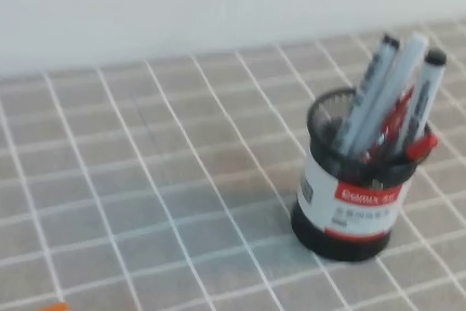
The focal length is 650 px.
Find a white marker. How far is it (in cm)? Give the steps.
Position in the image: (373, 80)
Edges: (339, 152), (393, 38)
Size in pixels = sqrt((393 - 339)**2 + (152 - 38)**2) = 126 px
Physical size ~ 8.0 cm
Depth = focal length * physical size / size in pixels = 650 * 8.0 / 126 = 41.3 cm
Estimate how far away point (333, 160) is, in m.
0.45
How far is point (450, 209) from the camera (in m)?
0.57
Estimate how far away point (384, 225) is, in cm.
49.3
